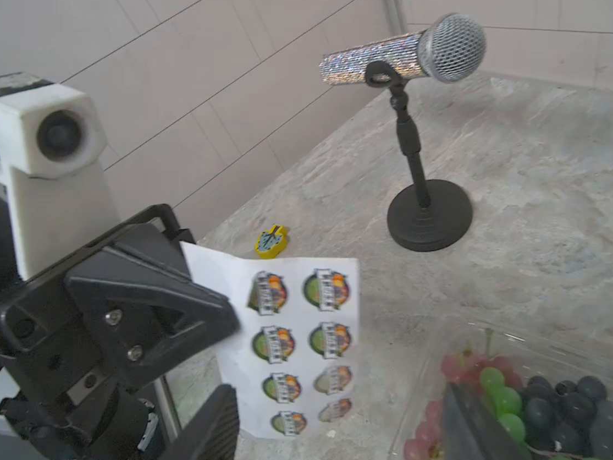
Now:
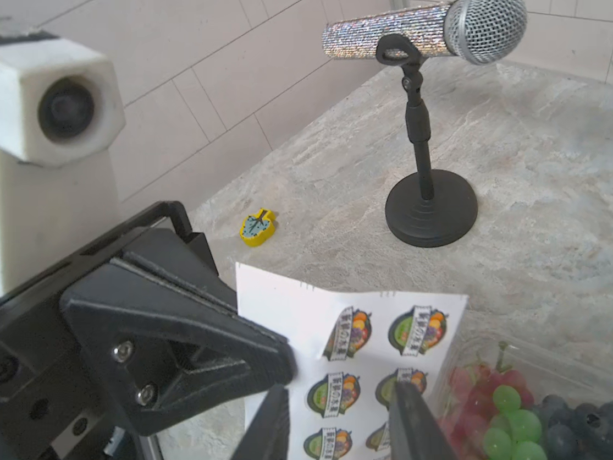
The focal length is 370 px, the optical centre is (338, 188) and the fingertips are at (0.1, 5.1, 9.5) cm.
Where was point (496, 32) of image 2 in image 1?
[458, 55]
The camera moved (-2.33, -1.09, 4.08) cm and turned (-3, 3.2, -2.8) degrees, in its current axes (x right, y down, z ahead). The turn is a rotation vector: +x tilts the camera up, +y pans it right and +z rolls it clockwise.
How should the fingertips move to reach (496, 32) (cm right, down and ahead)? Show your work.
Match in image 1: (458, 55)
Lens distortion: small
Without the rotation = (458, 55) rotated by (3, -3.2, 2.8) degrees = (444, 41)
Parallax in x = 444 - 496 = -52 px
Pixels from centre = 444 - 338 = 106 px
Depth = (focal length * move right - pixels from centre * move ahead) / parallax = (370 * (-2.33) - 106 * 4.08) / (-52) = (-862.1 - 432.48) / (-52) = -1294.58 / (-52) = 24.9 cm
Right of the camera: about 10.6 cm
Down from the camera: about -9.8 cm
Offset = (right, down, depth) - fingertips = (10.6, -9.8, 24.9) - (0.1, 5.1, 9.5) = (10.5, -14.9, 15.4) cm
Would the fingertips close on that exact spot? no
